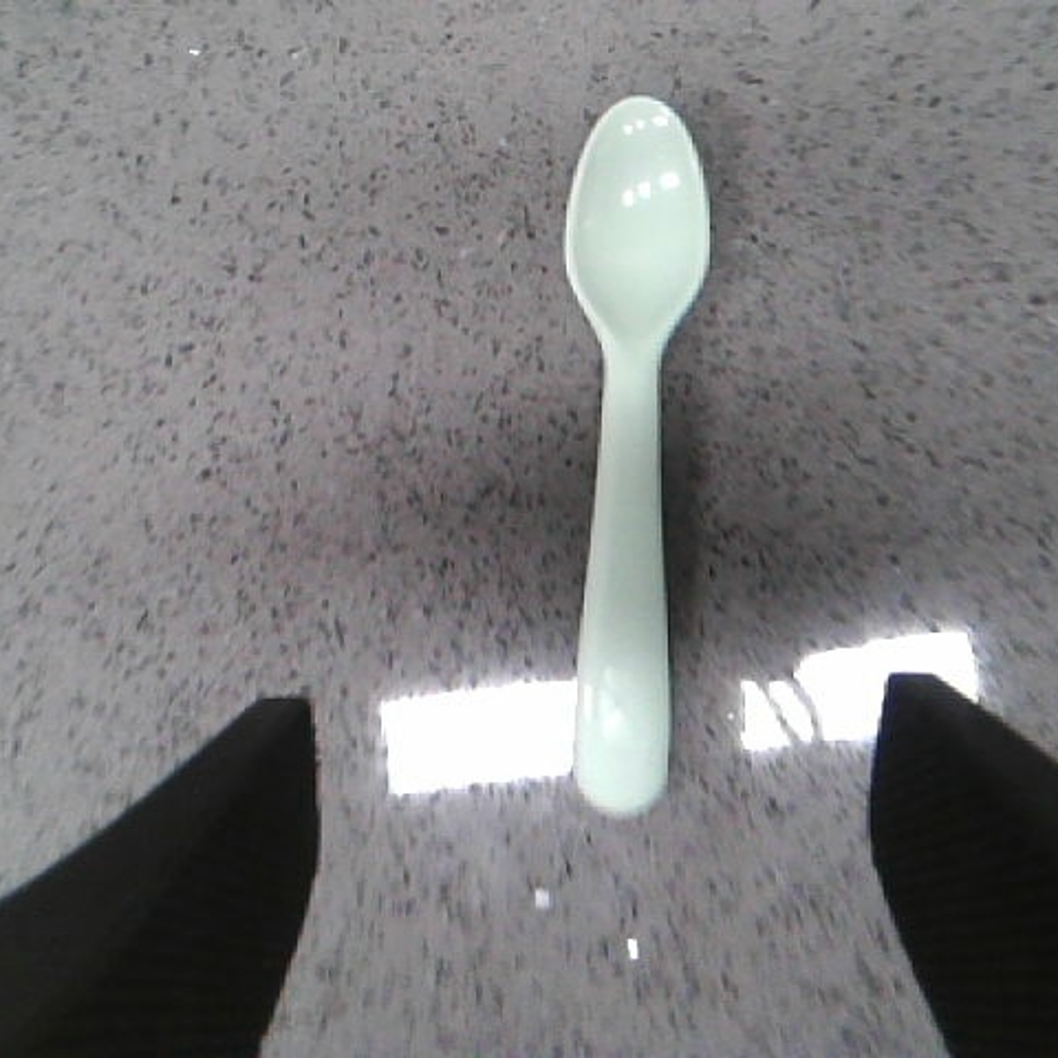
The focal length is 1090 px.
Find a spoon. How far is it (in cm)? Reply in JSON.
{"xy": [638, 210], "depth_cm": 24.6}
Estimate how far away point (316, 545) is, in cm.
26.3
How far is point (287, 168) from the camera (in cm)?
26.7
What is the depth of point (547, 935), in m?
0.26
